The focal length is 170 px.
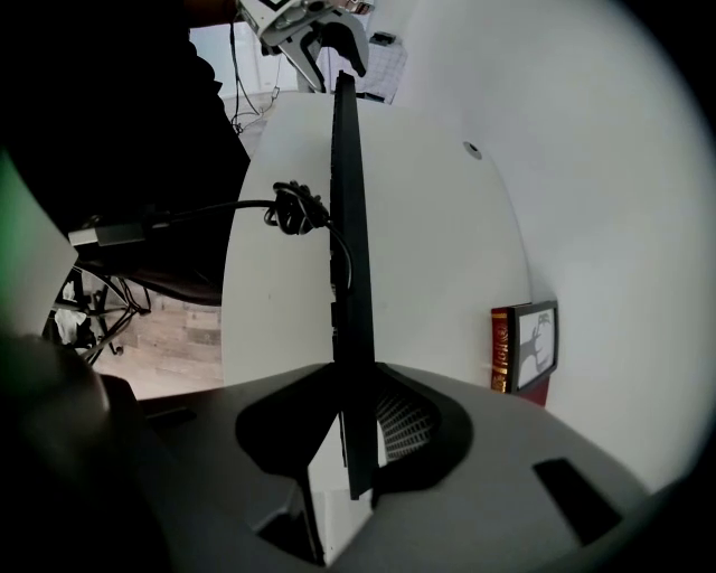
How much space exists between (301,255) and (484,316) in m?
0.315

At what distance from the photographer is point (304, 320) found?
0.649 ft

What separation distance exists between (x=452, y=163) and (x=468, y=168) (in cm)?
5.1

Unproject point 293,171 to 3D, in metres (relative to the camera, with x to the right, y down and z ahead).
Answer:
(-0.102, -0.175, 0.228)

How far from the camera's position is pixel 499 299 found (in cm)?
27.0

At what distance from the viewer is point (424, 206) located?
264 mm

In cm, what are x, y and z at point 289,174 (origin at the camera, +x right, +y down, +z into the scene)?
(-10.8, -17.0, 22.6)

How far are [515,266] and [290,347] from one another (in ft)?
1.501

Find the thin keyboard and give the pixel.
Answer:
(348,224)

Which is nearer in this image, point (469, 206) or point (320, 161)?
point (320, 161)

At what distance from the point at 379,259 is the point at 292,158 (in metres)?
0.222

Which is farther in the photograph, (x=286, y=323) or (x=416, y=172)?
(x=416, y=172)

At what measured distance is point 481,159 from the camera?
340 millimetres

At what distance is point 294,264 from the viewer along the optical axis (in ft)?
0.676

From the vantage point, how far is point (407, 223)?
25.1cm

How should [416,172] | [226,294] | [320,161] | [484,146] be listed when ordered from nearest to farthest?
[226,294], [320,161], [416,172], [484,146]

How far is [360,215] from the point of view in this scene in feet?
0.350

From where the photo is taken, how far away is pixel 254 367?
17.5cm
